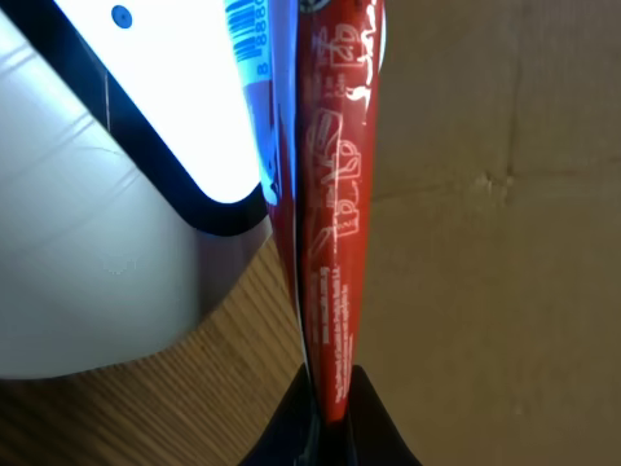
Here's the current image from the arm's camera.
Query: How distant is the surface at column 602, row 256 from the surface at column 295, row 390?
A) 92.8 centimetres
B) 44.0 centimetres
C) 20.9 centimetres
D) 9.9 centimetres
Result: C) 20.9 centimetres
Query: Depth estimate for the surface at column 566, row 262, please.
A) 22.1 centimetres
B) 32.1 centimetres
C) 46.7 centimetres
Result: A) 22.1 centimetres
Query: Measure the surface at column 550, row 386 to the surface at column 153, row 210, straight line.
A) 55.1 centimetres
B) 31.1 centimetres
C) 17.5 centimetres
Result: B) 31.1 centimetres
